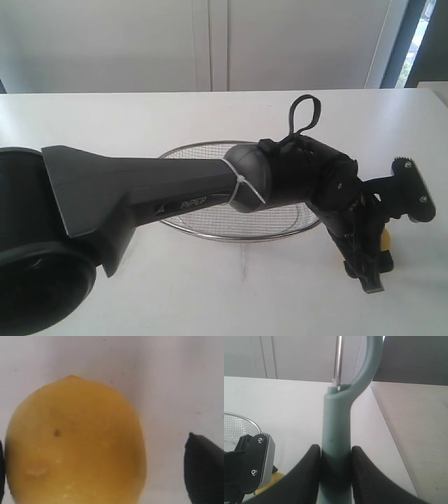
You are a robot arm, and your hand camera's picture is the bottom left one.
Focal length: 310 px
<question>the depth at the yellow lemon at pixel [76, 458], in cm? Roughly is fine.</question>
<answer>10</answer>
